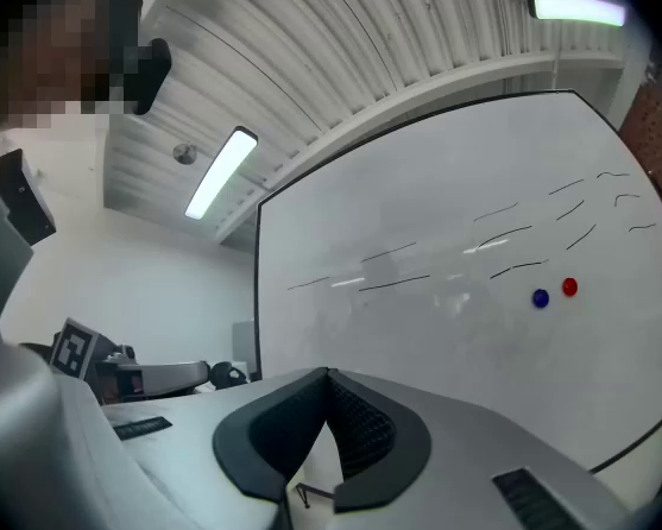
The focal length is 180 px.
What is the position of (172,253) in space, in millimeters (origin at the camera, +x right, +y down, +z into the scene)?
(-2169, -183, 2009)

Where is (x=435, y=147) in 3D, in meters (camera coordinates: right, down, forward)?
(0.241, -0.275, 0.345)

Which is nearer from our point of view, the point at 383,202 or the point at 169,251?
the point at 383,202

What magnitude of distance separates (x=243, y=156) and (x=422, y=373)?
1.612 m

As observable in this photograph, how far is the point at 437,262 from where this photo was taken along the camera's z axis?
0.290 m

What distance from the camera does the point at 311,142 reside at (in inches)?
63.61

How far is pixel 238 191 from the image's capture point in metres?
2.025

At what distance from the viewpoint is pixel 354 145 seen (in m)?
0.473

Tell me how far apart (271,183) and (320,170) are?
1583 millimetres

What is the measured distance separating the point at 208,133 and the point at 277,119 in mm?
660

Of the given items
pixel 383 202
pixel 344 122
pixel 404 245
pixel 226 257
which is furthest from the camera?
pixel 226 257

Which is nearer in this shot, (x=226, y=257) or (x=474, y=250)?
(x=474, y=250)

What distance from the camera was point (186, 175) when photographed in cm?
158.1

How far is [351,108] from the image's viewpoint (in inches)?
52.63

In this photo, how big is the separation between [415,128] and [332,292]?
472mm

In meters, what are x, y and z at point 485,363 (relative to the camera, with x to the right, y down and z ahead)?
(0.244, 0.151, 0.207)

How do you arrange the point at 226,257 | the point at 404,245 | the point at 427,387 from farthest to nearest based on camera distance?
the point at 226,257
the point at 404,245
the point at 427,387

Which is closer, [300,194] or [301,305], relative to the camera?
[301,305]

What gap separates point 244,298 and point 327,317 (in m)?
2.697

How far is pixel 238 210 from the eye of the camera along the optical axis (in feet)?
7.248

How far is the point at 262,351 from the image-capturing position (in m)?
0.441

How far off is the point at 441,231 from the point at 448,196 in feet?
0.255

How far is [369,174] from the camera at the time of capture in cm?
41.9
